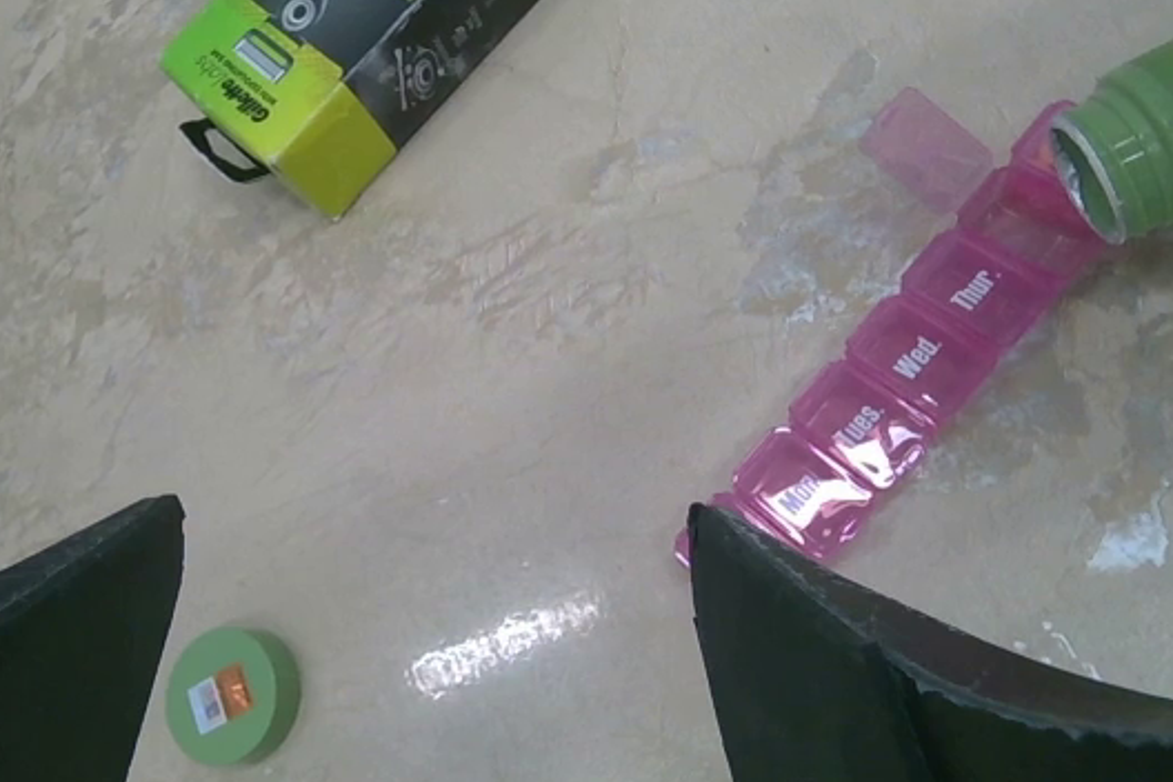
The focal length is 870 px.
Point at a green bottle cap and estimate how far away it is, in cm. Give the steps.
Position in the image: (232, 700)
Edge pixels: (233, 627), (233, 763)
Span in pixels = 763 - 627 = 136 px
Real span ≈ 4.8 cm
Depth = focal length · real span / span in pixels = 870 · 4.8 / 136 = 30.7 cm
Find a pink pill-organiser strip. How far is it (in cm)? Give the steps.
Position in the image: (987, 278)
Edge pixels: (887, 301), (982, 384)
Span in pixels = √((982 - 887)² + (384 - 301)²) = 126 px
Real span ≈ 3.8 cm
Depth = focal length · real span / span in pixels = 870 · 3.8 / 126 = 26.2 cm
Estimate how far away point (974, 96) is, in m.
0.31
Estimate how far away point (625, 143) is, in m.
0.36
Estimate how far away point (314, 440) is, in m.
0.36
